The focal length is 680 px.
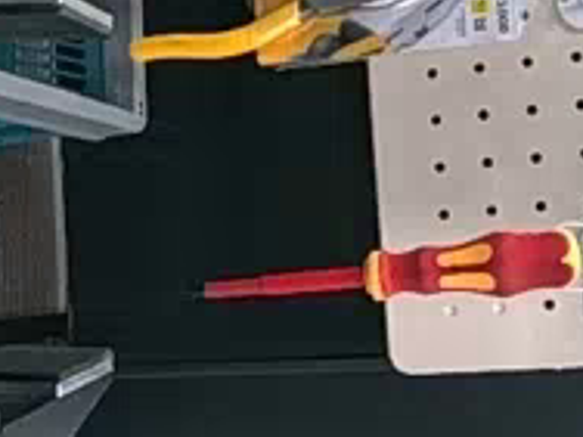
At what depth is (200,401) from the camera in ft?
1.681

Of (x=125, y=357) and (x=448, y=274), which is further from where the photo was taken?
(x=125, y=357)

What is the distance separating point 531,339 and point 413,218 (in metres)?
0.102

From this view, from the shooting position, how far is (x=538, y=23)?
38.4 centimetres

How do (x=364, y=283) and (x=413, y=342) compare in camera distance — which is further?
(x=413, y=342)

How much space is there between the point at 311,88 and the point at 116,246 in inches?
7.39

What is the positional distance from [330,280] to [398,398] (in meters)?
0.164

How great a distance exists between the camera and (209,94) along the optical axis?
19.41 inches

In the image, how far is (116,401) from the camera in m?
0.536

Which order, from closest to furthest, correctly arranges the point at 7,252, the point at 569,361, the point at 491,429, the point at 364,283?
the point at 364,283
the point at 569,361
the point at 491,429
the point at 7,252

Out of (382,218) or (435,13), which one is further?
(382,218)

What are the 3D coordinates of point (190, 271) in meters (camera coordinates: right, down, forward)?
(-0.070, 0.038, 0.507)

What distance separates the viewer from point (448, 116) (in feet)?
1.322

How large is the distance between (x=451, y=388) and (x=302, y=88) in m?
0.230

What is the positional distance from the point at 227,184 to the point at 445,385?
0.207m

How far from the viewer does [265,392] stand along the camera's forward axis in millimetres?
495

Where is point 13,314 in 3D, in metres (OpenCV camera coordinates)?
(-0.182, 0.064, 0.490)

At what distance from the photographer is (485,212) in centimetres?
39.8

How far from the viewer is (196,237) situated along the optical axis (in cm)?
50.4

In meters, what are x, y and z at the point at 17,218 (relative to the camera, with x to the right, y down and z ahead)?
(-0.184, -0.001, 0.496)

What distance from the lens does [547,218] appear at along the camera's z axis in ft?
1.267

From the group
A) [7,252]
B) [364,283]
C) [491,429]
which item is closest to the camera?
[364,283]

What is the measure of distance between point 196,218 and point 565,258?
28.5cm
